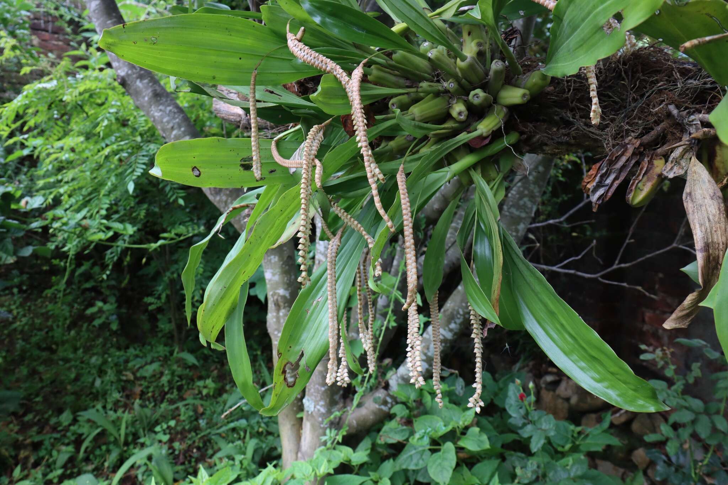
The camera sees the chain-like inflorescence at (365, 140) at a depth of 20.2in.
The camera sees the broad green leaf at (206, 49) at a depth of 24.8in.
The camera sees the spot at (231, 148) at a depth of 28.8in.
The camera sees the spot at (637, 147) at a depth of 24.8in.
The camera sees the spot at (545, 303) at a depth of 26.4in.
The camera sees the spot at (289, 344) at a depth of 31.0in.
